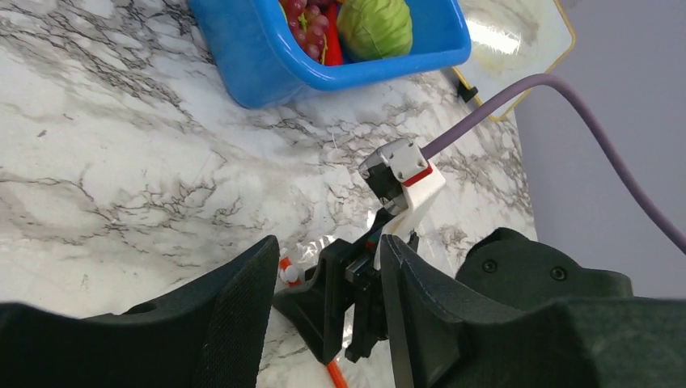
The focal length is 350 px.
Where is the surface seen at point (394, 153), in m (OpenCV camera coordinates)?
(0.029, -0.027, 0.212)

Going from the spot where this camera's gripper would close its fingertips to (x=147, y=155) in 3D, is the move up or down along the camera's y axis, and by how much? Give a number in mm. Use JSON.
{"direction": "up", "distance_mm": 52}

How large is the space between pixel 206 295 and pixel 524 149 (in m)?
0.906

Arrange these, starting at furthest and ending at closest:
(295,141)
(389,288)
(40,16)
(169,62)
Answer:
(295,141), (169,62), (40,16), (389,288)

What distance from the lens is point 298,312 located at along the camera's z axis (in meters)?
0.282

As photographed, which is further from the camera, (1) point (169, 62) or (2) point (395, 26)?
(2) point (395, 26)

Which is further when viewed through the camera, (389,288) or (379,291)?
(379,291)

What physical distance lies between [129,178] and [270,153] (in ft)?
0.423

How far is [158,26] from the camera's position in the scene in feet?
0.993

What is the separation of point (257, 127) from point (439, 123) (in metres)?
0.346

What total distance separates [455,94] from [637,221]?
432 millimetres

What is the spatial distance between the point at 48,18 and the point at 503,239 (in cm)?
33.6

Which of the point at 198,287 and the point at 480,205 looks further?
the point at 480,205

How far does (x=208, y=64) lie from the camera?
327mm

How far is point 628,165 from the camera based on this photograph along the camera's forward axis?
69.1 centimetres

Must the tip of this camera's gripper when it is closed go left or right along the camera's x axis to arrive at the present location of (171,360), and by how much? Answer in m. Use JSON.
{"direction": "left", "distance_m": 0.021}

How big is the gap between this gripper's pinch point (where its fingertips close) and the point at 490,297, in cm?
7.3

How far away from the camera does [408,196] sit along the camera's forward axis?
0.677 feet

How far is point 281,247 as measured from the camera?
33.7 centimetres

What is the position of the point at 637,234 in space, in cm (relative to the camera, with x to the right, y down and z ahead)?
(56.0, 6.8, 66.6)

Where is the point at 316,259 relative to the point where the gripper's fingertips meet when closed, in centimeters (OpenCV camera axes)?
(-2.3, 4.4, 21.2)

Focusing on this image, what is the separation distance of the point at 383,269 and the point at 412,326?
0.054 meters

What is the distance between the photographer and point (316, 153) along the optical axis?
15.45 inches

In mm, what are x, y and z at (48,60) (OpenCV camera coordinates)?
(-210, -98, 245)

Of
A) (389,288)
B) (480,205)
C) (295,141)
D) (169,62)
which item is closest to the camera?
(389,288)

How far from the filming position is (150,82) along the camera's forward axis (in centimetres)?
28.8

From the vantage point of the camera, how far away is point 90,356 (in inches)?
1.66
